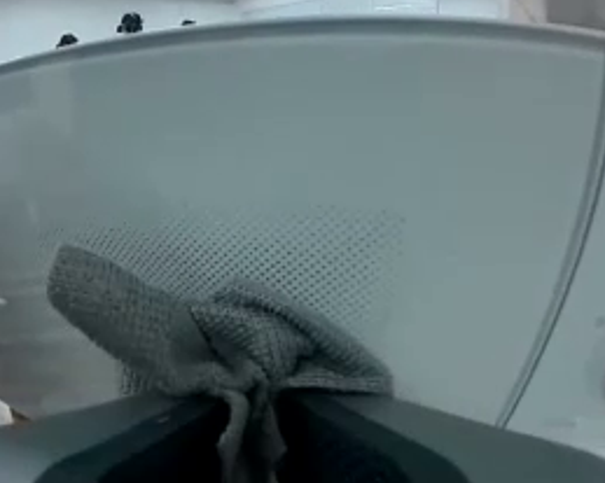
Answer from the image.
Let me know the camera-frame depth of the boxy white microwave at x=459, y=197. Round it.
7 cm

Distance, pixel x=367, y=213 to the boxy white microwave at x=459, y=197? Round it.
2 cm

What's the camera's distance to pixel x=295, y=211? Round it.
9 cm

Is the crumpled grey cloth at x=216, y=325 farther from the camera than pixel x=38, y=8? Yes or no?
No

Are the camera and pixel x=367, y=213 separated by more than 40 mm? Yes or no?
Yes

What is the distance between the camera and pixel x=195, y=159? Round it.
10 cm

